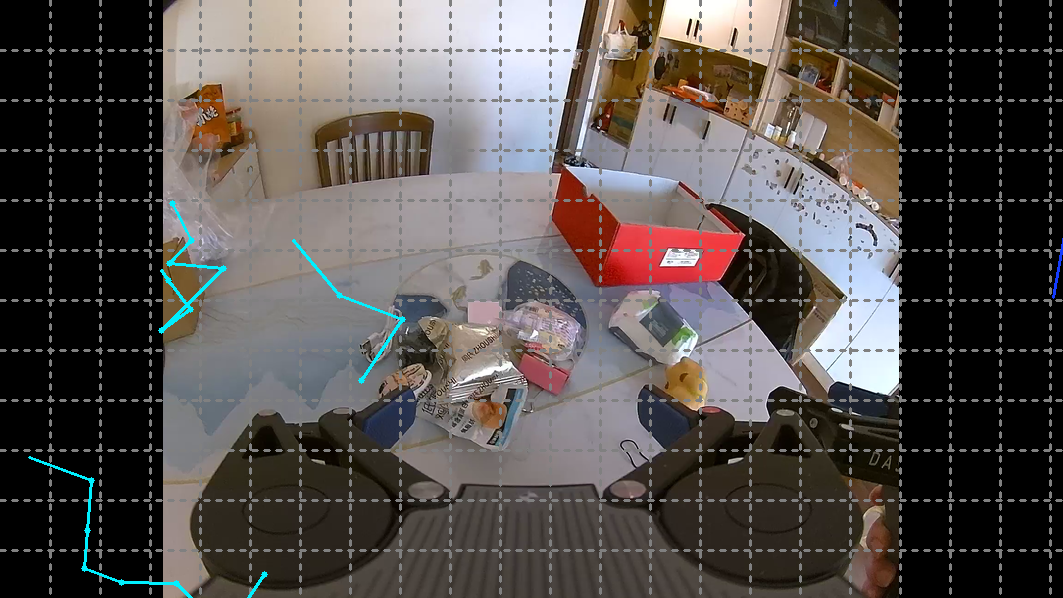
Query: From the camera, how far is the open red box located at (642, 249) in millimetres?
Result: roughly 467 mm
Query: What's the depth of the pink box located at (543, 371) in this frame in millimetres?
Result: roughly 349 mm
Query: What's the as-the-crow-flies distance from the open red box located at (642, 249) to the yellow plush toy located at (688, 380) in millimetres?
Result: roughly 209 mm
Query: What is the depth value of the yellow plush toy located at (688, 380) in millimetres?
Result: roughly 334 mm
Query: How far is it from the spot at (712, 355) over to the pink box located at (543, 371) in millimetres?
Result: roughly 258 mm
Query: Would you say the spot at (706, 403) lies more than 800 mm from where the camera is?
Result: no
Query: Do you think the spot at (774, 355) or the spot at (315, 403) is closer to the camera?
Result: the spot at (315, 403)
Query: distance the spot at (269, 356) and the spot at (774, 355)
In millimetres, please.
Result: roughly 717 mm
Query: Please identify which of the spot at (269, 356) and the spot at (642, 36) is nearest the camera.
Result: the spot at (269, 356)
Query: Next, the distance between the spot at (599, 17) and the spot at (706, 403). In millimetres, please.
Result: roughly 3389 mm
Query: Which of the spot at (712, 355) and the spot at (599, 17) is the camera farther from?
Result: the spot at (599, 17)
